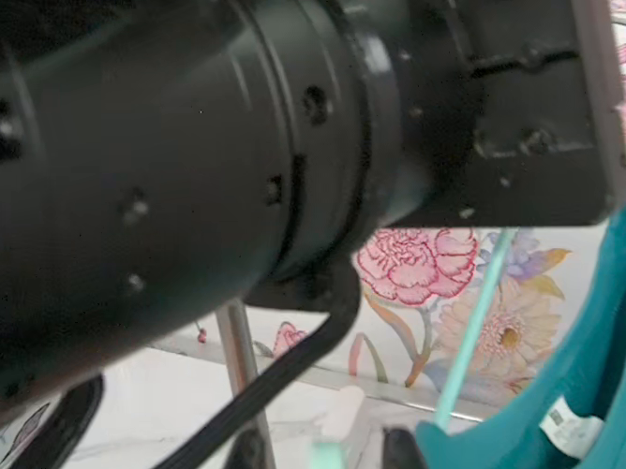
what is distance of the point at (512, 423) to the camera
The estimated depth of the point at (512, 423) from the camera is 9.8 in.
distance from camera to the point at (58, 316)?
The distance between the lens and the point at (58, 316) is 2.8 in.
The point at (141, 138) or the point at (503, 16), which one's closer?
Checking the point at (503, 16) against the point at (141, 138), the one with less depth is the point at (141, 138).
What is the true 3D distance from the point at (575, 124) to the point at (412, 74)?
Taking depth into account, the point at (575, 124) and the point at (412, 74) are 1.4 in apart.
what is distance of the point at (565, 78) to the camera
From the lens, the point at (565, 78) is about 4.6 in away.
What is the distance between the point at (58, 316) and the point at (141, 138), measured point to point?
The 3D distance between the point at (58, 316) and the point at (141, 138) comes to 0.8 in.
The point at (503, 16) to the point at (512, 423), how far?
A straight line from the point at (503, 16) to the point at (512, 423) would be 6.6 in long.
